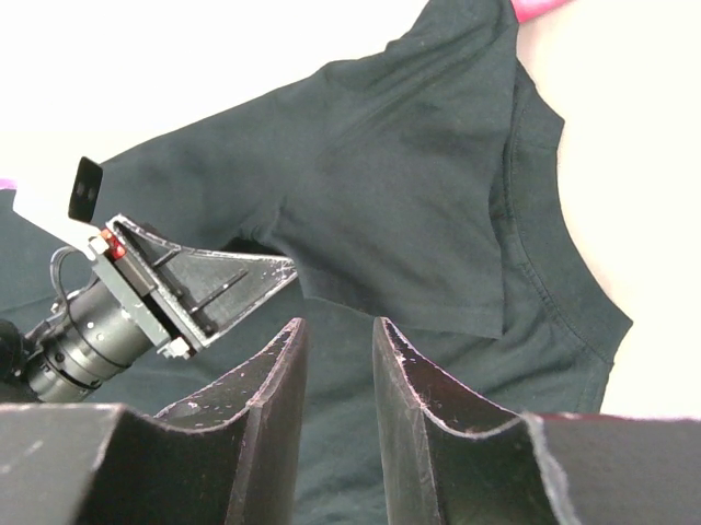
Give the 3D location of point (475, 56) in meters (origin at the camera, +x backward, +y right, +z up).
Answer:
(-0.264, 0.078, 0.130)

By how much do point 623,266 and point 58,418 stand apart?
0.906 ft

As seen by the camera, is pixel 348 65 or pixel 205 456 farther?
pixel 348 65

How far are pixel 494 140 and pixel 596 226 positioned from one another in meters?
0.080

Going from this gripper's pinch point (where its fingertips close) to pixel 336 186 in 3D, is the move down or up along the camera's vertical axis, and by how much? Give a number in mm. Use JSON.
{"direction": "up", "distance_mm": 79}

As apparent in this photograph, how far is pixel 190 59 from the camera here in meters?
0.377

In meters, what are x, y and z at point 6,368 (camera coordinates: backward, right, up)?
(-0.241, -0.196, -0.058)

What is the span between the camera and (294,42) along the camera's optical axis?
33.2cm

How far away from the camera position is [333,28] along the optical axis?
31.7cm

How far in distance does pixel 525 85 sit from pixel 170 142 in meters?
0.299

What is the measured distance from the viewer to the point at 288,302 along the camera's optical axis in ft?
1.114

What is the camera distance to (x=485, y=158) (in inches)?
10.61

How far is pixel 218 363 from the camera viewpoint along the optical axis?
1.221 feet

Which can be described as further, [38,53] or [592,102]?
[38,53]

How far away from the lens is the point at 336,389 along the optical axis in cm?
32.2

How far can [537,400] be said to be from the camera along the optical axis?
0.861 feet

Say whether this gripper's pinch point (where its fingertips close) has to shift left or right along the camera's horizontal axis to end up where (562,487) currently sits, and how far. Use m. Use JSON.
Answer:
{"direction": "right", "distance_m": 0.019}

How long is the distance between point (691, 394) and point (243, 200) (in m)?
0.324

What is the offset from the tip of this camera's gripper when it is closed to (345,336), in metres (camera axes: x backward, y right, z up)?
(-0.169, 0.000, -0.032)

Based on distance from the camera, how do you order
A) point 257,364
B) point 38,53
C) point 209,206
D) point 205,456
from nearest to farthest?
point 205,456, point 257,364, point 209,206, point 38,53

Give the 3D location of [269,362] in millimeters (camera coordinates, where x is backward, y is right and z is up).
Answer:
(-100, -19, -23)

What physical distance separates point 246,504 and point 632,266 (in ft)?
0.829

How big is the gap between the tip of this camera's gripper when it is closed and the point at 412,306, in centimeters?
15.3

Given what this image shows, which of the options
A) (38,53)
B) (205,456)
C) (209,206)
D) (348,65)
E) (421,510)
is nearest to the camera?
(205,456)

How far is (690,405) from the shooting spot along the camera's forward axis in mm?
233

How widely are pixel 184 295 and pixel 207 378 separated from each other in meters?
0.133

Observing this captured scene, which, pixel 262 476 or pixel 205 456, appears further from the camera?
pixel 262 476
